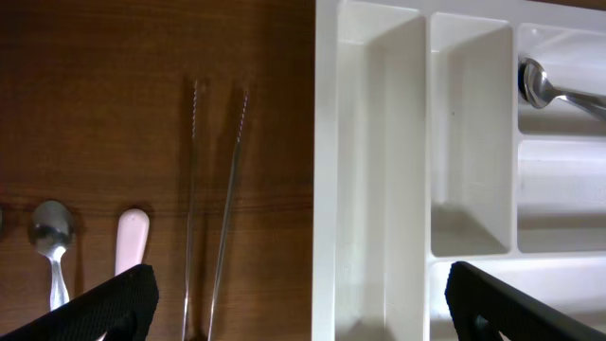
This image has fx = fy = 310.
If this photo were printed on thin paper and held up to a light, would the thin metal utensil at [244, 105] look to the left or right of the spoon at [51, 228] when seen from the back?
left
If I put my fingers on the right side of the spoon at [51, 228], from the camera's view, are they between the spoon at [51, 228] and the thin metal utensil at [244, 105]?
yes
